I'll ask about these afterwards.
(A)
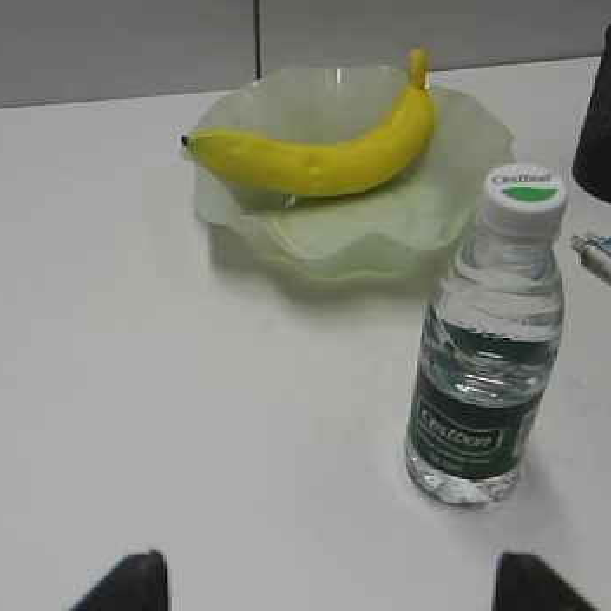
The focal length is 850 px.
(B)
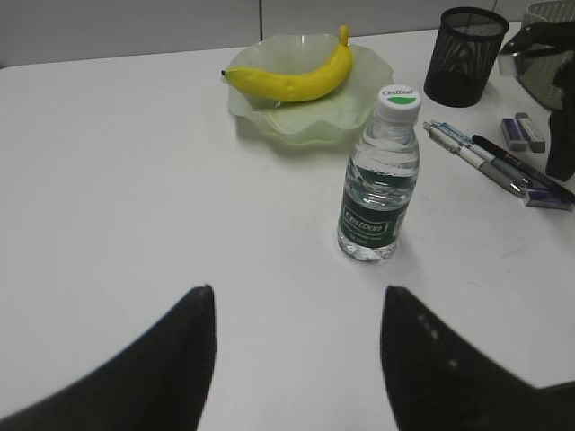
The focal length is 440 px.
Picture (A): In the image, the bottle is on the right.
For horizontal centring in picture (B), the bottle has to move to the left.
